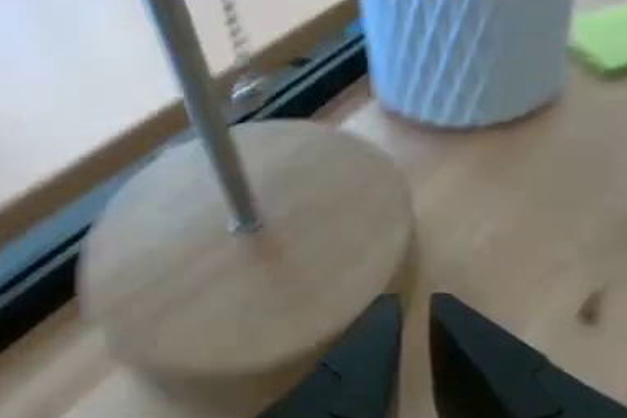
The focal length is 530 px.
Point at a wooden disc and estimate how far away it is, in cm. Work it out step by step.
Location: (245, 263)
Endpoints: (121, 360), (362, 140)
Apparent size = √((362 - 121)² + (360 - 140)²) = 326 px
Real size ≈ 14.0 cm
Distance = focal length · real size / apparent size = 530 · 14.0 / 326 = 22.8 cm
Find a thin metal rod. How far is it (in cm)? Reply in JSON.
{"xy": [192, 82], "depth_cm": 17.3}
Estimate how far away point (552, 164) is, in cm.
28.1
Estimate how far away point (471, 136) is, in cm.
30.6
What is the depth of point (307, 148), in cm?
25.7
